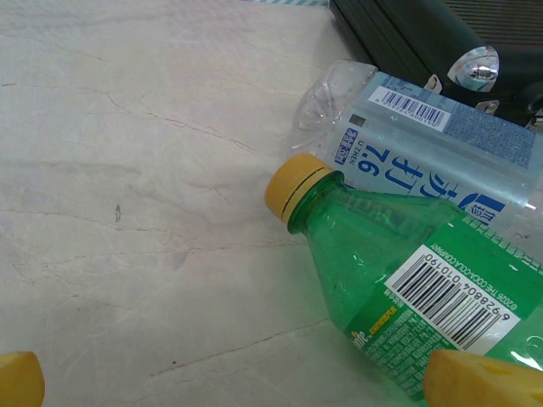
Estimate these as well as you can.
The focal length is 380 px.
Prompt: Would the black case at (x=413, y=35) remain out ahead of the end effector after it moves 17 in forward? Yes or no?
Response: no

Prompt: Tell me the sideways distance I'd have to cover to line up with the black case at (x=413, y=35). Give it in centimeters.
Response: right by 10.5 cm

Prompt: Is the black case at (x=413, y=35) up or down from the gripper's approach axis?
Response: up

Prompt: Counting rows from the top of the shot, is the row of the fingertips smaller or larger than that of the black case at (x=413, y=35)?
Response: larger

